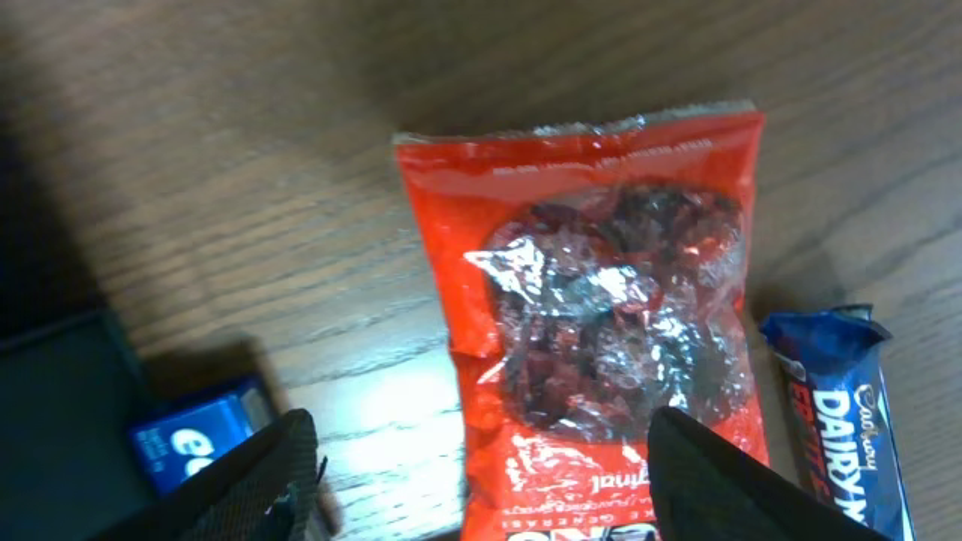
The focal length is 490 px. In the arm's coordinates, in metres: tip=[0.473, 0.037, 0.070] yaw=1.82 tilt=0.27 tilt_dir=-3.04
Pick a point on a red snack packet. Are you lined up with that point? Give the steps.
Red snack packet: pixel (586, 218)
Where the gripper would land: (469, 353)
Error right in the image ≈ 0.033 m
Error up in the image ≈ 0.041 m
Image right, in the arm's axes = (cos(yaw), sin(yaw)) = (cos(1.82), sin(1.82)) = (-0.247, 0.969)
Image up, in the arm's axes = (-sin(yaw), cos(yaw)) = (-0.969, -0.247)
Move = error right × image right + error up × image up = 0.033 × (-0.247, 0.969) + 0.041 × (-0.969, -0.247) = (-0.048, 0.022) m
New position = tip + move = (0.473, 0.037) + (-0.048, 0.022) = (0.425, 0.059) m
Distance to move = √((-0.048)² + 0.022²) = 0.053 m
Lined up (within 0.02 m)? 0.053 ≥ 0.02, so no
